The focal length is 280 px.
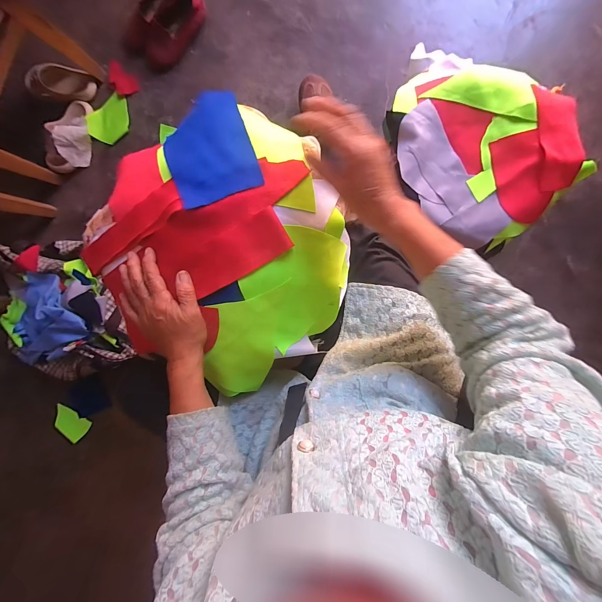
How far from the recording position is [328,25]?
777mm

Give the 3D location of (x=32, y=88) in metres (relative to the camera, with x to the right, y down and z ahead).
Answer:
(-0.769, -0.608, 0.809)

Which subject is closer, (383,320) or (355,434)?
(355,434)

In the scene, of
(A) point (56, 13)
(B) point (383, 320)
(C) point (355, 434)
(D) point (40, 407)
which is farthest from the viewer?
(D) point (40, 407)

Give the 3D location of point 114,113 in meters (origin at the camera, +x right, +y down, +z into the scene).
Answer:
(-0.560, -0.565, 0.850)

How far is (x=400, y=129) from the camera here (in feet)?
1.61

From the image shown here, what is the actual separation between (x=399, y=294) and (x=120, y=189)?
441mm

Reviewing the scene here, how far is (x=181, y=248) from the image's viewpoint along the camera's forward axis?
364 mm

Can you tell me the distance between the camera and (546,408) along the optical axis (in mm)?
212

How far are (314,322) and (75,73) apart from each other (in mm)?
1051

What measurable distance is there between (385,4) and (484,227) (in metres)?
0.71

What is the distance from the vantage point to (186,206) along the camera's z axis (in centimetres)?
34.9

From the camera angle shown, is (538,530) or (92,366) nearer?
(538,530)

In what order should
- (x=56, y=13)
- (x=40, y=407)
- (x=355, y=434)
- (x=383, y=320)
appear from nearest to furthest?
(x=355, y=434) → (x=383, y=320) → (x=56, y=13) → (x=40, y=407)

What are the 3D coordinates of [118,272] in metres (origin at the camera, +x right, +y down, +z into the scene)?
(-0.256, -0.040, 0.398)

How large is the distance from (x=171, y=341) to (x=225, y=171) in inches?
9.01

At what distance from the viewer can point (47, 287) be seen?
2.726ft

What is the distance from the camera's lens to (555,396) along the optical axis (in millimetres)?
218

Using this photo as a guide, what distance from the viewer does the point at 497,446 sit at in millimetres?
212

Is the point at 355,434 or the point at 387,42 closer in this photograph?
the point at 355,434

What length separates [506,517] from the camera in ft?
0.53

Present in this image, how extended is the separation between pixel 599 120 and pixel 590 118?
2.2 cm

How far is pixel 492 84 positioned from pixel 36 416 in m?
1.75
